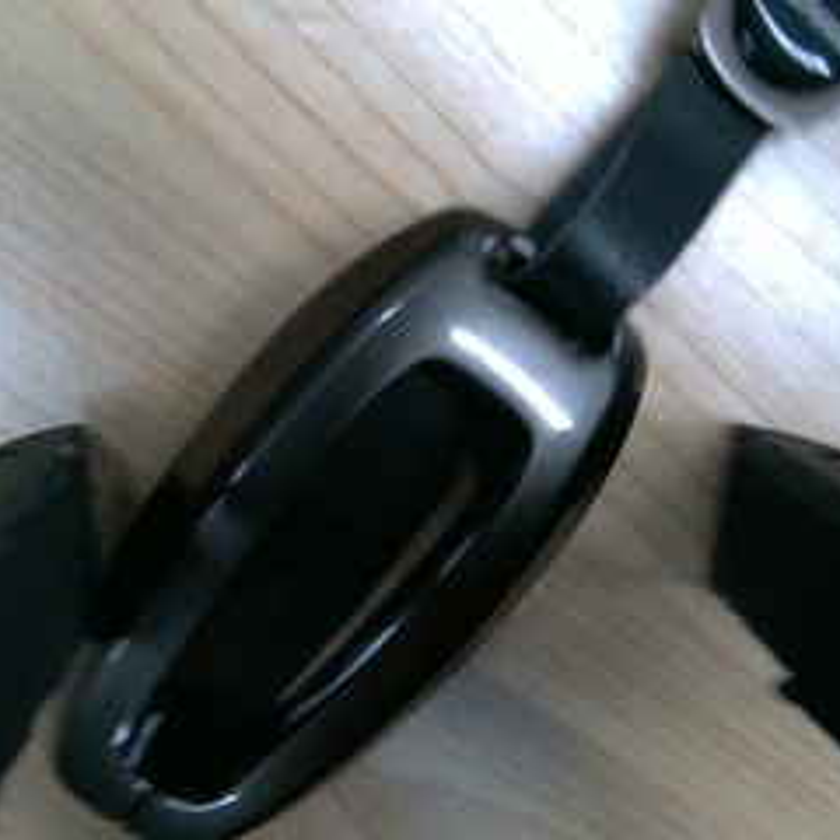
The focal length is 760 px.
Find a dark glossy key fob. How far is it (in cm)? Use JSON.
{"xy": [386, 474], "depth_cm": 7.7}
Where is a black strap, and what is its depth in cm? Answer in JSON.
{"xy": [624, 215], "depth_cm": 7.4}
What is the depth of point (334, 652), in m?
0.082
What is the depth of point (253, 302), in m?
0.094
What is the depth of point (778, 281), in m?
0.091
